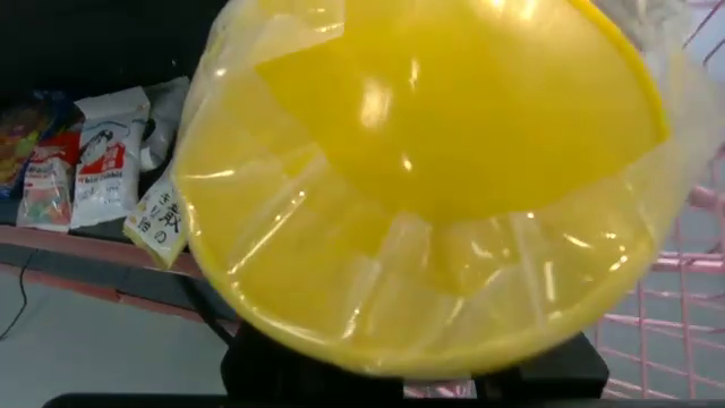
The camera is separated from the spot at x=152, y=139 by 568 mm.
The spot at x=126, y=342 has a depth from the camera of 1030 mm.
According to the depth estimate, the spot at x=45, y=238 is 599 mm from the camera.
